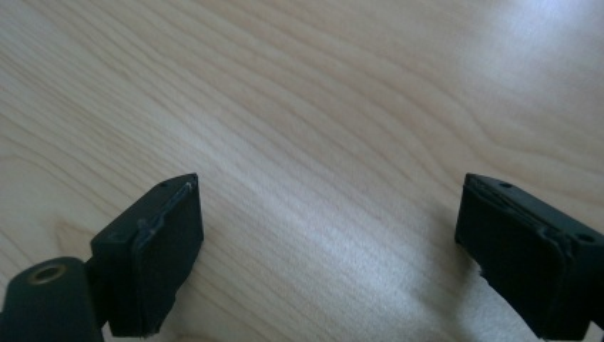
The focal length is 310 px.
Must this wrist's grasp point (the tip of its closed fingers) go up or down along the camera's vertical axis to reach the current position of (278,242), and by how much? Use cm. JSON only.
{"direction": "down", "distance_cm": 1.7}

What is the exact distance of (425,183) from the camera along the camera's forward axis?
0.111 metres

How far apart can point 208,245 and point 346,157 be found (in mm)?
58

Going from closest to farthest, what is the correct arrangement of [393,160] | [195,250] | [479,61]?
1. [195,250]
2. [393,160]
3. [479,61]

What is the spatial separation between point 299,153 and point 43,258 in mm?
92

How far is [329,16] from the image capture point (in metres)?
0.153

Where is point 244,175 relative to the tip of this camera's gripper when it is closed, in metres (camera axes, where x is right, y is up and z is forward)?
(-0.030, 0.005, 0.001)

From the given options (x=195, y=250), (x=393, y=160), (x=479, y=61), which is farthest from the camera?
(x=479, y=61)

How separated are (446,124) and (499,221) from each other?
0.200 feet

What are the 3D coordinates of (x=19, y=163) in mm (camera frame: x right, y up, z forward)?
(-107, 3, 116)

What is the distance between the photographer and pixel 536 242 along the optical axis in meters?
0.062

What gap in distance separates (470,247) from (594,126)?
9.1 cm

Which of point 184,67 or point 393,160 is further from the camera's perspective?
point 184,67

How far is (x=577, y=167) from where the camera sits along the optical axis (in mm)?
114

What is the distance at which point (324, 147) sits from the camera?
0.119 meters

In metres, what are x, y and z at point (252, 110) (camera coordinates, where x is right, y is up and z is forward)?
(-0.020, 0.025, 0.127)

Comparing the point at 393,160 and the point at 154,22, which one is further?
the point at 154,22

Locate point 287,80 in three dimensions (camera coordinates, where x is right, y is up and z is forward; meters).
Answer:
(-0.006, 0.039, 0.134)

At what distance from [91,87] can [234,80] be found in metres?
0.062

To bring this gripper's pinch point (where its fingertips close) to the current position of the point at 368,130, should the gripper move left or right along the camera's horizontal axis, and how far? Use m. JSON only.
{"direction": "right", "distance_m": 0.017}

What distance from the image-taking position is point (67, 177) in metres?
0.113

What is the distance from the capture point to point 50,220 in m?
0.106

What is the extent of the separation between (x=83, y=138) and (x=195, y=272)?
2.87 inches

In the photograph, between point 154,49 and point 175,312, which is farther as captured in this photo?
point 154,49

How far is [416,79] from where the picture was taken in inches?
5.28

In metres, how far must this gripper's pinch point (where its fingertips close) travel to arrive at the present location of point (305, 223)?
0.015

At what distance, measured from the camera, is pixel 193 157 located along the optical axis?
4.61 inches
